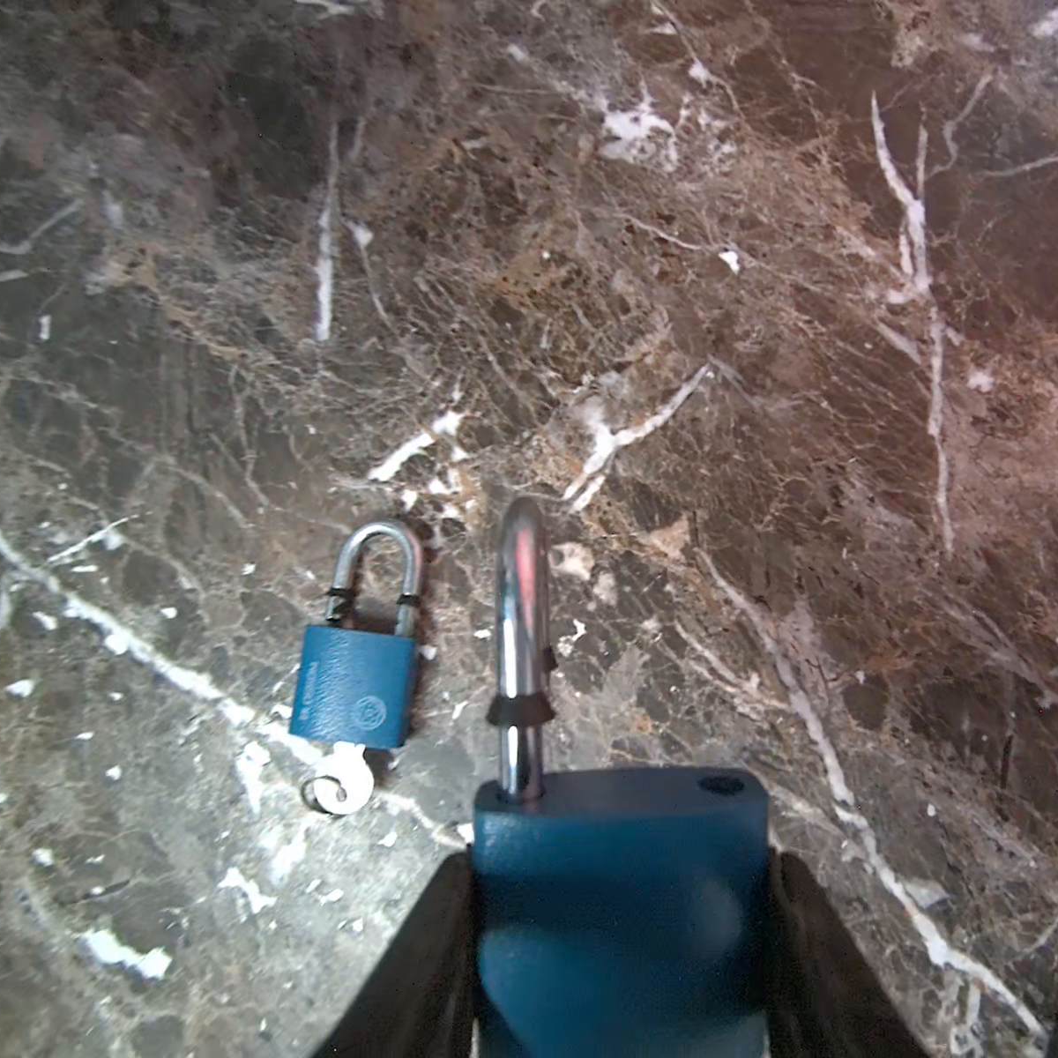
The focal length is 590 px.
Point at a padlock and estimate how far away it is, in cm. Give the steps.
Position in the image: (360, 666)
Endpoints: (315, 625), (412, 638)
Size in the image = √((412 - 315)² + (638 - 625)²) = 98 px
Actual size ≈ 3.2 cm
Distance = focal length · actual size / size in the image = 590 · 3.2 / 98 = 19.3 cm
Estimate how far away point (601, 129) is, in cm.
23.3
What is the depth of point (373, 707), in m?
0.194
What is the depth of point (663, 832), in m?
0.083
